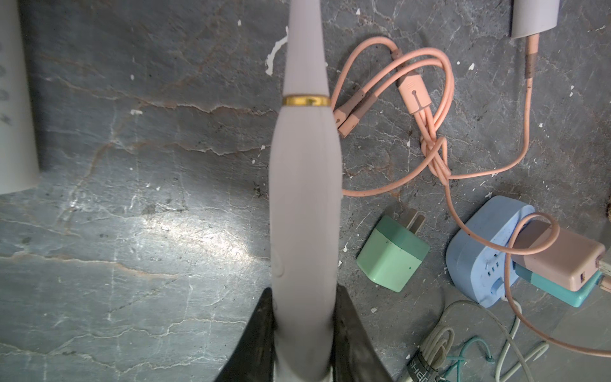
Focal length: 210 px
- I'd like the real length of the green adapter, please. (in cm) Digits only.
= 6.6
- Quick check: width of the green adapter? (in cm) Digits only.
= 4.5
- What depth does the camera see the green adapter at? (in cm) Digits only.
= 15.9
